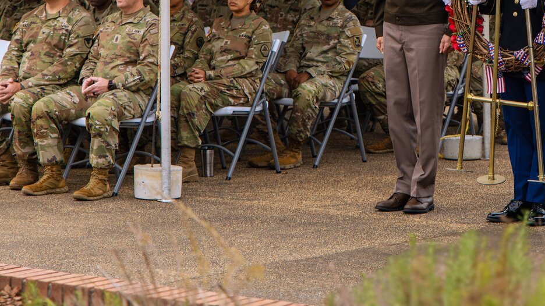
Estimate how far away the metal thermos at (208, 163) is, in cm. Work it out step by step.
Edges: (207, 148), (207, 177)
Real size parallel to the image plane ≈ 19.8 cm
Apparent size = 177 − 148 = 29 px
Focal length ≈ 2160 px
Depth = focal length × real size / apparent size = 2160 × 19.8 / 29 = 1474.8 cm
